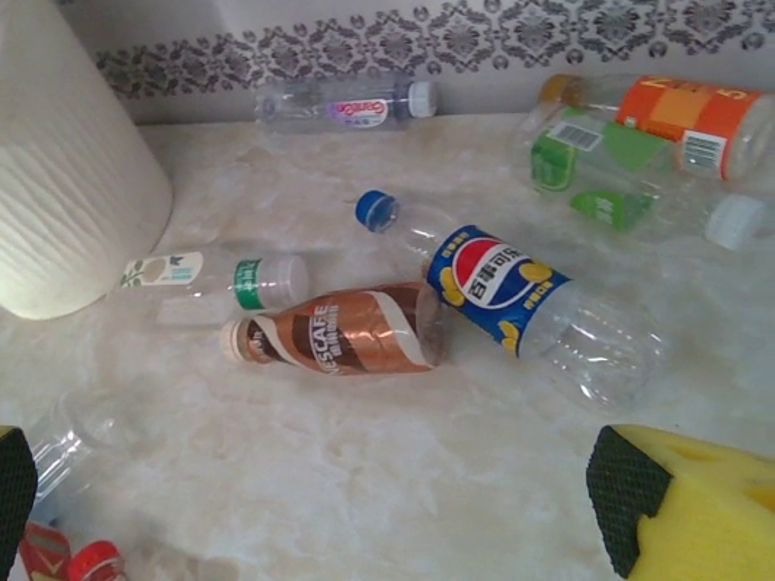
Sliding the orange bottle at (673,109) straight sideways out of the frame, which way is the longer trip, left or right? left
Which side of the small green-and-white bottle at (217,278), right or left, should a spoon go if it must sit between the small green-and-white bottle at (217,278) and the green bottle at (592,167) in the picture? right
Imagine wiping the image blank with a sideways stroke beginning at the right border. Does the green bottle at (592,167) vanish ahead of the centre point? yes
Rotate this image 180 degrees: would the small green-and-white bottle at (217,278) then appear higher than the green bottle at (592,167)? yes
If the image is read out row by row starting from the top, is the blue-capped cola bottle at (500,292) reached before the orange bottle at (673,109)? no
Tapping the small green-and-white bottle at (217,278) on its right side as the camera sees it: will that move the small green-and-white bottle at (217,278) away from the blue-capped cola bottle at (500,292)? yes
